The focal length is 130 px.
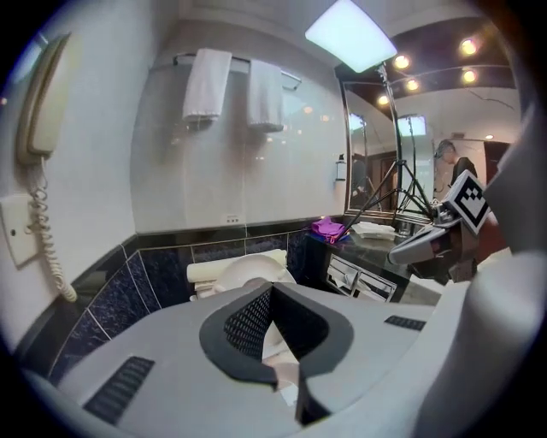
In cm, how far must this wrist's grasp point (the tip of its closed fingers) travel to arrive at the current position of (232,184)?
46.9

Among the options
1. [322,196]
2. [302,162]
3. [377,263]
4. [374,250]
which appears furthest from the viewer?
[322,196]

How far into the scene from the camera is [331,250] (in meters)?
0.575

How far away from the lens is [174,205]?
1.392ft

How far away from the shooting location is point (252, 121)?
41.2 centimetres

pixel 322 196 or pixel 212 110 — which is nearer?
pixel 212 110

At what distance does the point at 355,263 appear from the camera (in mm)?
458

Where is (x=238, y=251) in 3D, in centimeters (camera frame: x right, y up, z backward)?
(-15.3, -16.1, -57.1)

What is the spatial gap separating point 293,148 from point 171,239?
0.688 m

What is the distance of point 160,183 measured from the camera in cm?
38.5

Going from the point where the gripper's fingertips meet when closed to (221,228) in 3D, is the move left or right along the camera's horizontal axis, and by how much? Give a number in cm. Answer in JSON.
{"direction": "left", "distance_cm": 21.5}

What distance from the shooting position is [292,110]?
0.555m

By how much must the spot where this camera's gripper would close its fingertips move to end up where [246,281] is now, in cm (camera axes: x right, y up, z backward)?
(-8.8, -15.8, -27.9)

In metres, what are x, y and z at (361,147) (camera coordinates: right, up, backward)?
(0.713, 0.552, -0.832)

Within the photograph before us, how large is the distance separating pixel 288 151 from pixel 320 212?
1.309 feet

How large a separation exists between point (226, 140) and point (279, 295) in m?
0.553

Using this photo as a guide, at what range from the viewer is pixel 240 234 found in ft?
1.832

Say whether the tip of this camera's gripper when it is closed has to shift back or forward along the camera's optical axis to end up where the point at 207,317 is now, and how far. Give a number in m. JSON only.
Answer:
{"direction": "back", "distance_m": 0.056}

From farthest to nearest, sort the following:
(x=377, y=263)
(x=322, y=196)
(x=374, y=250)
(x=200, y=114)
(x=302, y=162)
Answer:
1. (x=322, y=196)
2. (x=302, y=162)
3. (x=374, y=250)
4. (x=377, y=263)
5. (x=200, y=114)

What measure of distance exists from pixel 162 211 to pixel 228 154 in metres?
0.342

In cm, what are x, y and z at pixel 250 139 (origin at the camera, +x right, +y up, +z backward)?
(-8.7, 33.3, -49.9)

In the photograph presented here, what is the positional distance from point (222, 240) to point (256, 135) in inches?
18.94

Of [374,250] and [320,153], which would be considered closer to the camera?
[374,250]

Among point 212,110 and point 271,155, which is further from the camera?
point 271,155

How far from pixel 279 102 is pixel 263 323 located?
64.1 centimetres

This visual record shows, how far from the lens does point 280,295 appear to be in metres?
0.092

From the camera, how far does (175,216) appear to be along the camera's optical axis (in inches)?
17.00
